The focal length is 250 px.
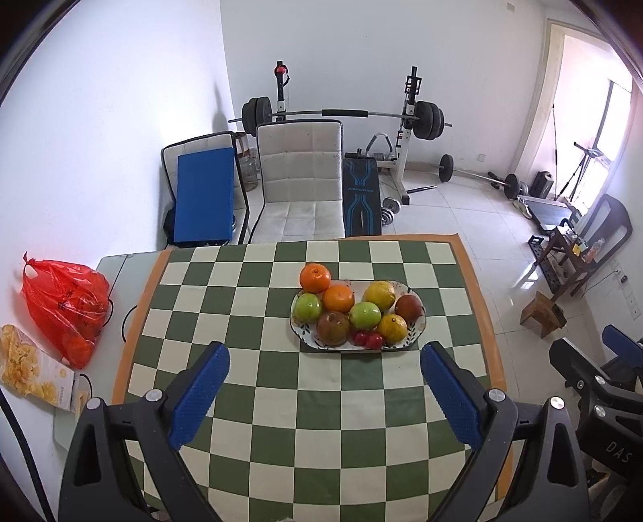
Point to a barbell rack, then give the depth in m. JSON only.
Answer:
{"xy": [346, 115], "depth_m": 1.518}

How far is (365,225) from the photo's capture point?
1.53m

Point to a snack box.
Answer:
(34, 376)

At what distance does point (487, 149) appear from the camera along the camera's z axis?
6.312 feet

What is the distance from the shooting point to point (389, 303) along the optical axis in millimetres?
456

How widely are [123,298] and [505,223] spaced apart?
260.9 centimetres

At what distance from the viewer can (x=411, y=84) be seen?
1327 millimetres

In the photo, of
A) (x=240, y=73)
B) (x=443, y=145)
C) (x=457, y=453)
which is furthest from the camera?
(x=443, y=145)

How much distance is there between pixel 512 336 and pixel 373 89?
2.11 m

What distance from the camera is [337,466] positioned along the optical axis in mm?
320

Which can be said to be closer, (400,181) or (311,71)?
(311,71)

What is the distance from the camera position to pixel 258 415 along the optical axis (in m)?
0.38

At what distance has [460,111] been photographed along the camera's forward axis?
5.457ft

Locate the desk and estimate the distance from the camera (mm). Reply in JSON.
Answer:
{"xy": [281, 386], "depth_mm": 410}

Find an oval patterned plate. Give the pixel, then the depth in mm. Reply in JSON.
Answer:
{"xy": [416, 327], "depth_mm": 458}

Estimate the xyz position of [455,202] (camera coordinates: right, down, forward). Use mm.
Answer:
(1171, -620, 1911)

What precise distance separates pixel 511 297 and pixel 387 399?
147.9 cm

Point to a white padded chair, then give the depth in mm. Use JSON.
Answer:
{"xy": [302, 181], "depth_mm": 1125}

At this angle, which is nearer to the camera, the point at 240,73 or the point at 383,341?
the point at 383,341

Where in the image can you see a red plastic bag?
(66, 305)

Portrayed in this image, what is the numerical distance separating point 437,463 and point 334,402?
23.2 cm

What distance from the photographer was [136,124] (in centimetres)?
67.8

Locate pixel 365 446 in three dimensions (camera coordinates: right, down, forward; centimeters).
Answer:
(7.2, 29.7, 34.0)
